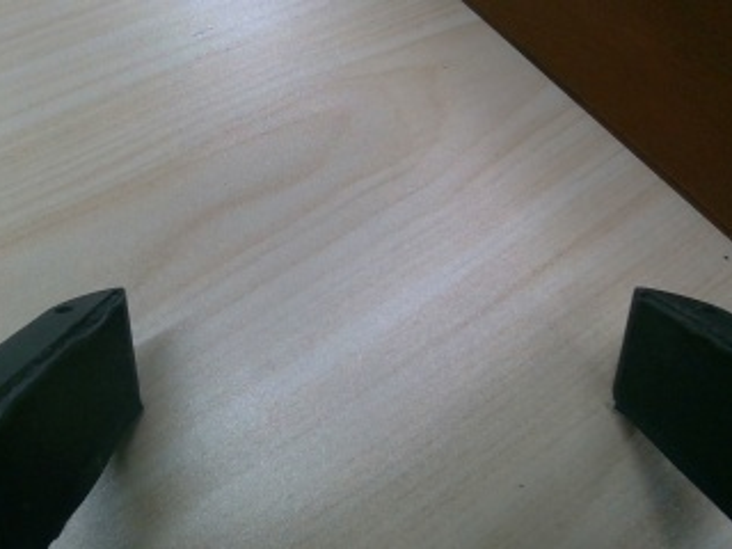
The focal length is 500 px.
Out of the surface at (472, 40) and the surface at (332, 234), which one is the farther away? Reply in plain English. Looking at the surface at (472, 40) and the surface at (332, 234), the one further back is the surface at (472, 40).
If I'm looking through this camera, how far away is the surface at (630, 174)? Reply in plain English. The image puts the surface at (630, 174) at a depth of 13 cm.
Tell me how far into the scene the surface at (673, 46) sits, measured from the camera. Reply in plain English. The image puts the surface at (673, 46) at a depth of 11 cm.
